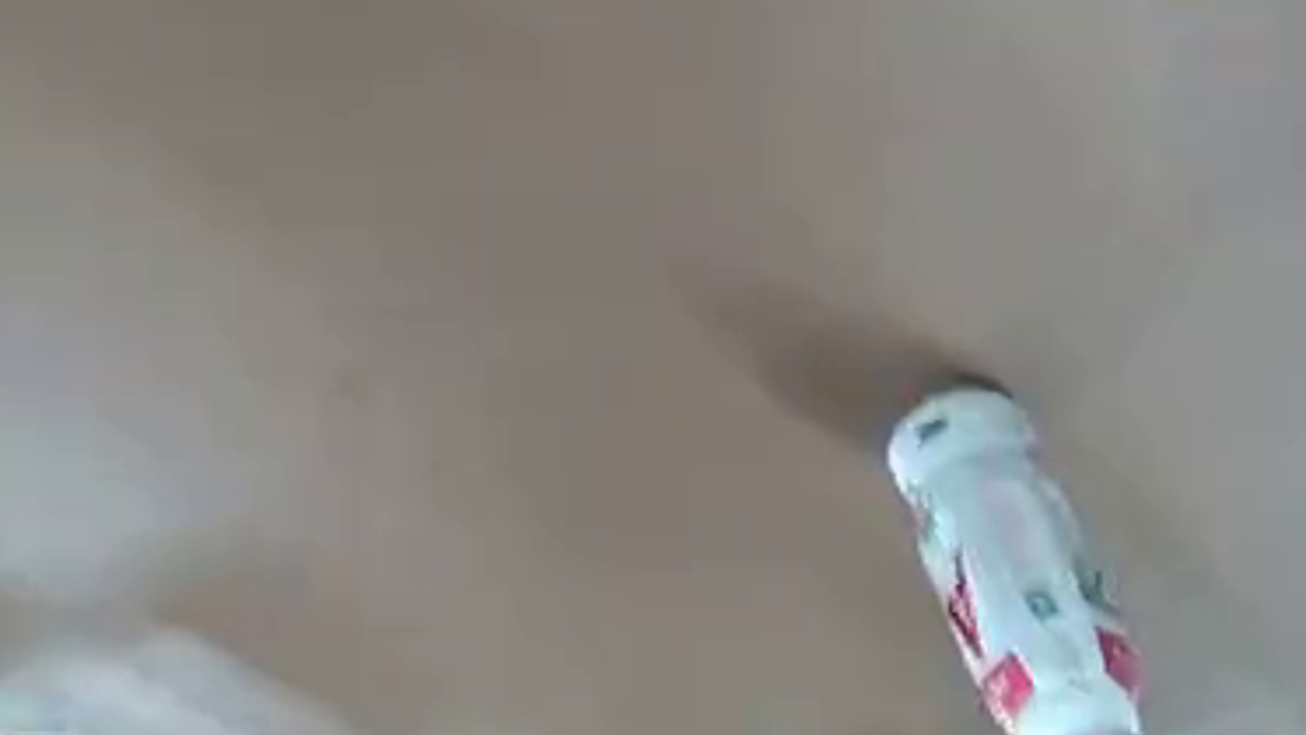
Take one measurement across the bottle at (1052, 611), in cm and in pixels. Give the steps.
True span: about 6.6 cm
Edge pixels: (960, 654), (1109, 585)
Apparent span = sqrt((1109 - 960)^2 + (654 - 585)^2) = 164 px
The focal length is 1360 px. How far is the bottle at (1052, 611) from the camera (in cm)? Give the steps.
Distance from the camera = focal length * true span / apparent span = 1360 * 6.6 / 164 = 54.7 cm
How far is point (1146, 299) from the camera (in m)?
0.597
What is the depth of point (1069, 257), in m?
0.578
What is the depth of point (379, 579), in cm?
68.9
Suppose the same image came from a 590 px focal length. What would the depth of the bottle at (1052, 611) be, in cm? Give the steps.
Distance from the camera = focal length * true span / apparent span = 590 * 6.6 / 164 = 23.7 cm
